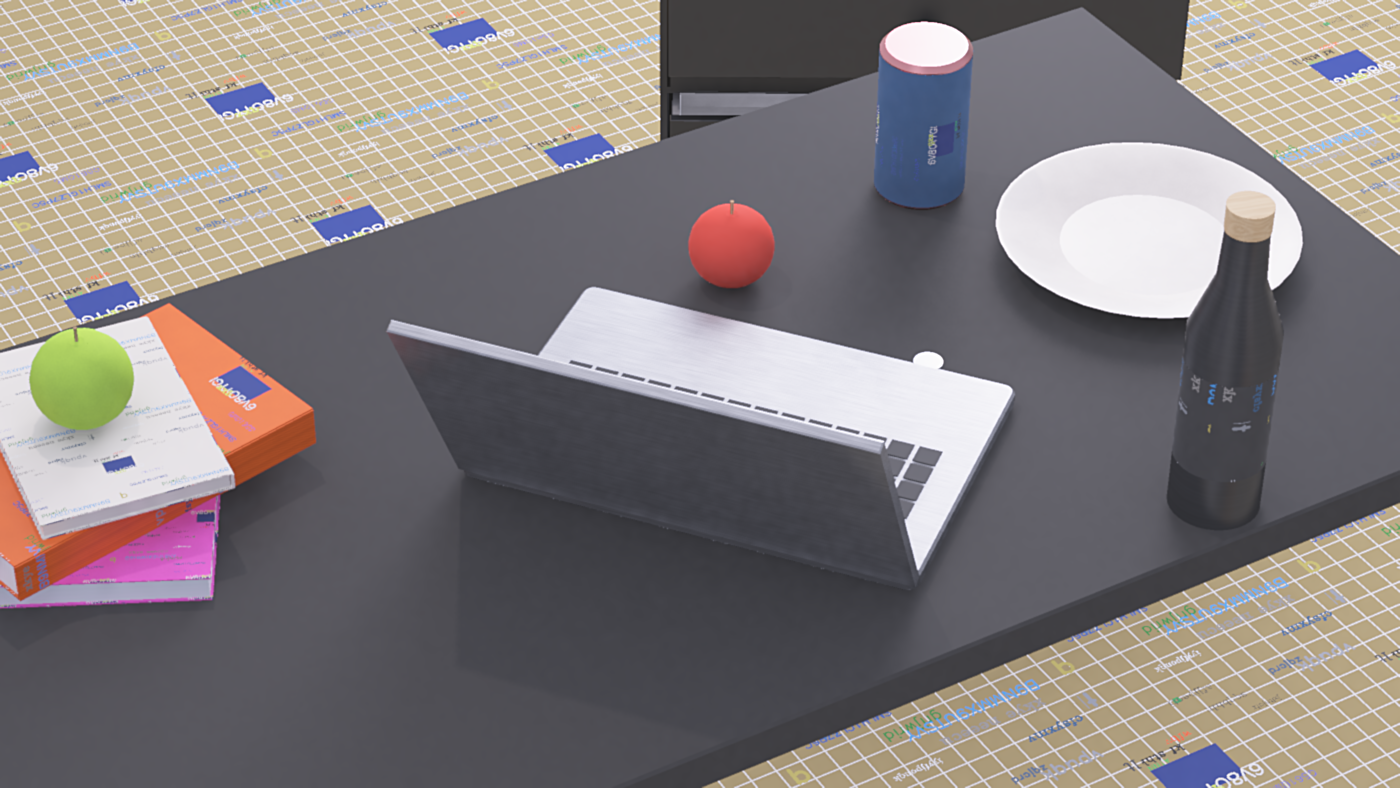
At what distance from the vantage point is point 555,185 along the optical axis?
2.443 m

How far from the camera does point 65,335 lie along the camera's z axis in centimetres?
210.3

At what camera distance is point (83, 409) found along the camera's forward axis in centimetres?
208.9

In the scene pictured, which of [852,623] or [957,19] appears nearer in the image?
[852,623]

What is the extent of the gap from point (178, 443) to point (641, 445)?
0.304m

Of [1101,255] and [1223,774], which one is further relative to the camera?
[1223,774]

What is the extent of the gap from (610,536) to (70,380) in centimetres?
35.1

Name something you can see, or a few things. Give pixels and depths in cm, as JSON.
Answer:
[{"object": "bottle", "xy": [1229, 378], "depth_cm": 206.5}, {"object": "can", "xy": [922, 115], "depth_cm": 236.7}]

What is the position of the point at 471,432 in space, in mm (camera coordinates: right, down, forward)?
(-143, 24, 2107)

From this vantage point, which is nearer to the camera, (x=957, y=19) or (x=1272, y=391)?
(x=1272, y=391)

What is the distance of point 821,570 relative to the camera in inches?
82.94

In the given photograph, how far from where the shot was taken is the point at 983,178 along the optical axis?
2453 mm

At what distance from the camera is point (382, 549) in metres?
2.121

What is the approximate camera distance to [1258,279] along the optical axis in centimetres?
203.9

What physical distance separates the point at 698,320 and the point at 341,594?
350mm

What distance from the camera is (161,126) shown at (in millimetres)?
4200

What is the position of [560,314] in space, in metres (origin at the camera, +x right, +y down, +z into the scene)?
(-0.096, -0.055, 2.319)

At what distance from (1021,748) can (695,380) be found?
1186 mm
